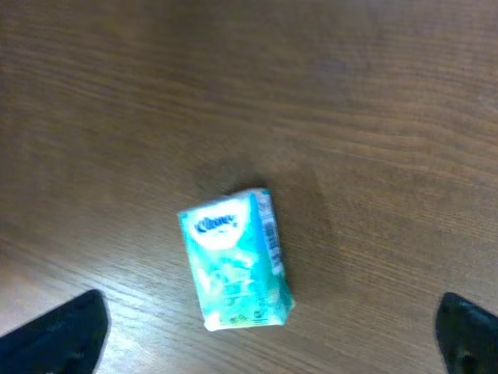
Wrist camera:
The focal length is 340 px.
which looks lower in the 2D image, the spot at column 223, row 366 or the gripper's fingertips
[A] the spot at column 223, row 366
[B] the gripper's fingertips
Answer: A
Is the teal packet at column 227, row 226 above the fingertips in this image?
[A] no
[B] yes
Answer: B
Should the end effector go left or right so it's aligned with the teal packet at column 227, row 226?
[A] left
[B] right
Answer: A
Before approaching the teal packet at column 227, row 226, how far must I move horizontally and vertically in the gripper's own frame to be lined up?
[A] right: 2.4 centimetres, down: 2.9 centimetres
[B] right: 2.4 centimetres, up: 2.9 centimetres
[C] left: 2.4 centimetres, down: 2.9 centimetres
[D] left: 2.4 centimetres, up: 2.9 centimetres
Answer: C
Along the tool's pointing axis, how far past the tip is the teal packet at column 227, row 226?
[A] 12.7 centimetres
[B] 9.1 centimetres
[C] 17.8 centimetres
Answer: B
